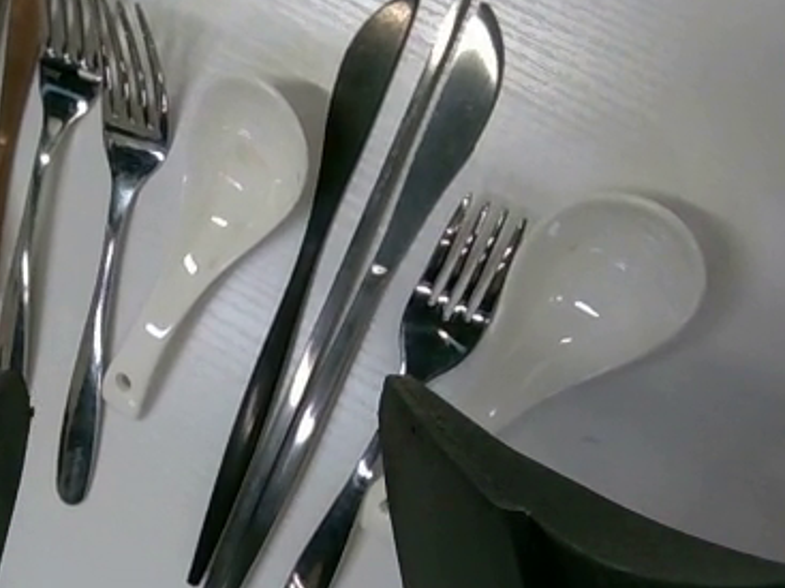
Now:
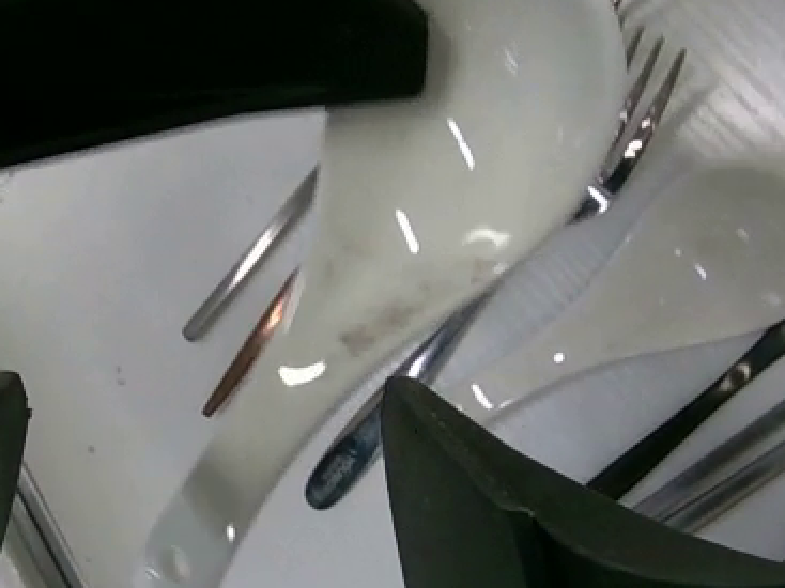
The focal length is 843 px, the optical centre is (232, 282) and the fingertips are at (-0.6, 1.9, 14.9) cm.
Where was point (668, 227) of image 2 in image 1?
[203, 158]
